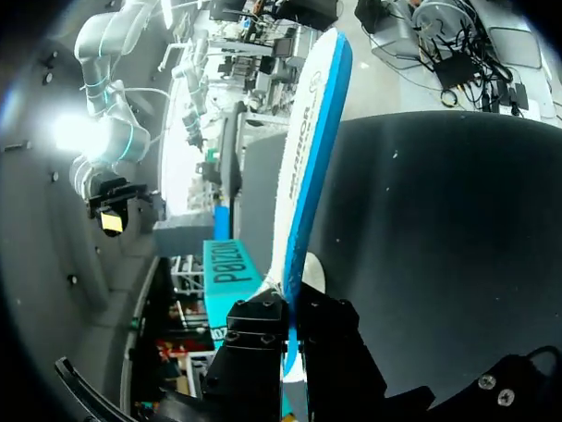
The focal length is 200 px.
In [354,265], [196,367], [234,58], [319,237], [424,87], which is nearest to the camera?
[354,265]

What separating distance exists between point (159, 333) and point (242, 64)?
200.10 inches

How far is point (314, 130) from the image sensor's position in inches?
2.59

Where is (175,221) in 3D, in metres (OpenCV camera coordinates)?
(-1.143, 0.108, 1.885)

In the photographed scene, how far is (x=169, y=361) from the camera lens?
1651 mm

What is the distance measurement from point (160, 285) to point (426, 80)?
543.6cm

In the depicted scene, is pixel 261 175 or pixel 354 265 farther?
pixel 261 175

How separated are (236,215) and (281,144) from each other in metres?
1.19

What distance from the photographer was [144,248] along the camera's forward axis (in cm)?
428.5

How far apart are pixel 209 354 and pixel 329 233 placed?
2.55m

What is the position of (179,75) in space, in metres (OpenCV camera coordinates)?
(-0.719, -0.941, 0.980)

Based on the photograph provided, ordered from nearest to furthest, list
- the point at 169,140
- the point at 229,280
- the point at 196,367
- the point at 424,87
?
the point at 229,280 → the point at 424,87 → the point at 196,367 → the point at 169,140

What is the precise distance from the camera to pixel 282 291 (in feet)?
0.31

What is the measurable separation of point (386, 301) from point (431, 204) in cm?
8.9

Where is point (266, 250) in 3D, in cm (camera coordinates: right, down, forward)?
(-3.4, 9.3, 45.5)

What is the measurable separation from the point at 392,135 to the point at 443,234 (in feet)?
0.29

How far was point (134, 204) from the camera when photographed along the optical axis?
4083 mm

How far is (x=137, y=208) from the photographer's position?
14.056ft

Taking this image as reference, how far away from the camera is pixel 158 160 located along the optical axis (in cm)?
458.1

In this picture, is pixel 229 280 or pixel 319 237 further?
pixel 229 280

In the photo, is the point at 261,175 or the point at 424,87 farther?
the point at 424,87

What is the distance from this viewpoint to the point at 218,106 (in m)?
4.15

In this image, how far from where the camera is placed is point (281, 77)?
1.86m
